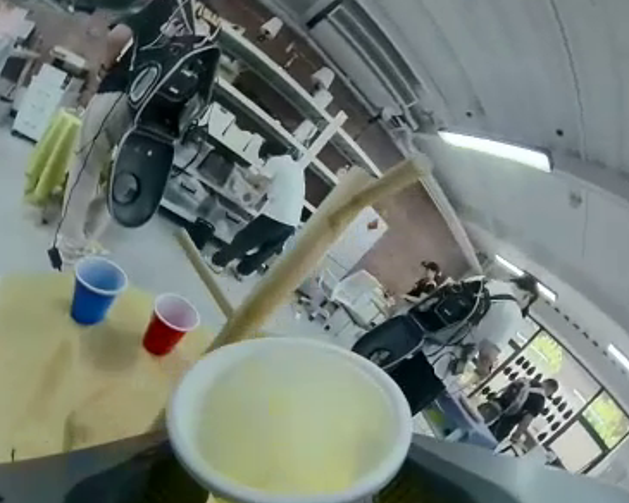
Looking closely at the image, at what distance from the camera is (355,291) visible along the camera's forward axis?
333.9 centimetres

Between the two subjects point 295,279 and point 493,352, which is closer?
point 295,279

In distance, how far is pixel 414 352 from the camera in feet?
4.283

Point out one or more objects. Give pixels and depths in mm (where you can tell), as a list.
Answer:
- pink cup (168, 324): 318 mm
- blue cup (95, 288)
- yellow cup (286, 433)

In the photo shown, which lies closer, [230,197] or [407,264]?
[230,197]

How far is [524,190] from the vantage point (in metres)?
2.814

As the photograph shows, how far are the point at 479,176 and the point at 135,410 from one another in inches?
170.60

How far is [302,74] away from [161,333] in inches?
143.38

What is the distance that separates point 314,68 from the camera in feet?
10.183

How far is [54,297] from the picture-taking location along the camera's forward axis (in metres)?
0.275

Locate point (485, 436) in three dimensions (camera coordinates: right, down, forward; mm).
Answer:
(1157, 1147, 1277)

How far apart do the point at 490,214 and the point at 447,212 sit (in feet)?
2.583

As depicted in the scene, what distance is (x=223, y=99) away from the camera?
8.847 ft

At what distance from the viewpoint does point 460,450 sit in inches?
3.42

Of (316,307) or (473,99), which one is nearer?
(473,99)

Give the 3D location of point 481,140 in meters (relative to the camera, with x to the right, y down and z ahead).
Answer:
(1.569, -1.093, 2.246)

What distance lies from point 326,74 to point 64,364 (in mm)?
3159

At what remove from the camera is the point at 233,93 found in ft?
7.683
